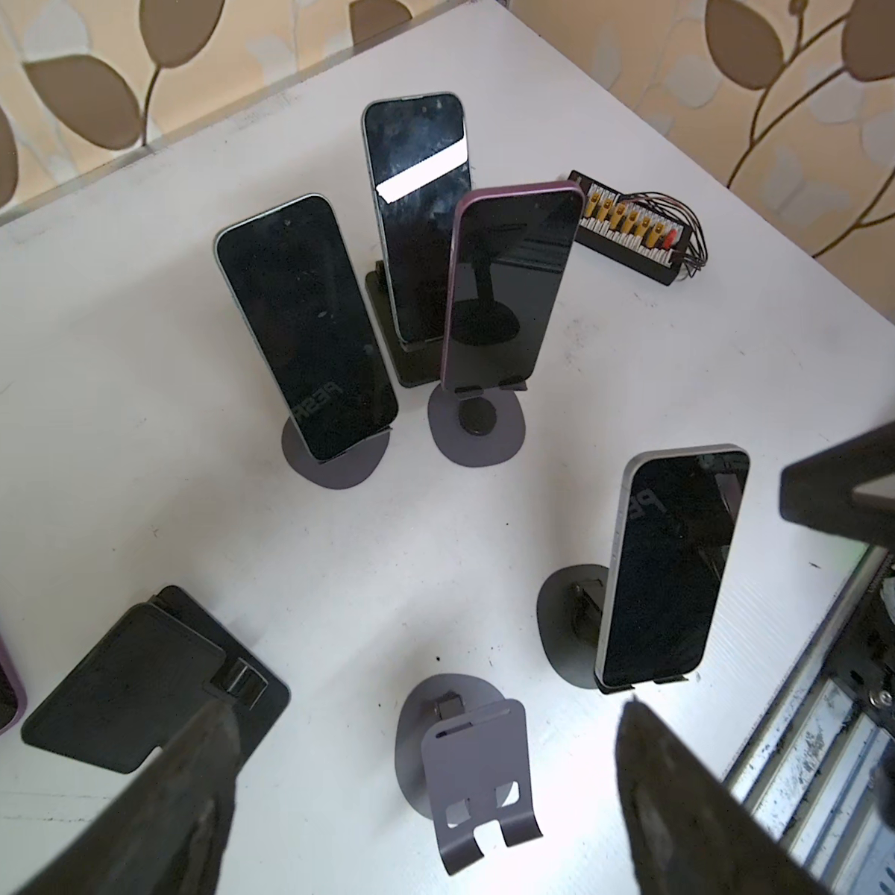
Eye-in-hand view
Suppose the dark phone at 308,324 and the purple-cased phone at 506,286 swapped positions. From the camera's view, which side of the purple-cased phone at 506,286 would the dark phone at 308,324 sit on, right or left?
right
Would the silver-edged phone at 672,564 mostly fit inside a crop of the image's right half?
yes
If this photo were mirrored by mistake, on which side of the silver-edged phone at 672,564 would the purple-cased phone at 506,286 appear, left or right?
right
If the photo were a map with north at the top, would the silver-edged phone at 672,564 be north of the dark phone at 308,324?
no
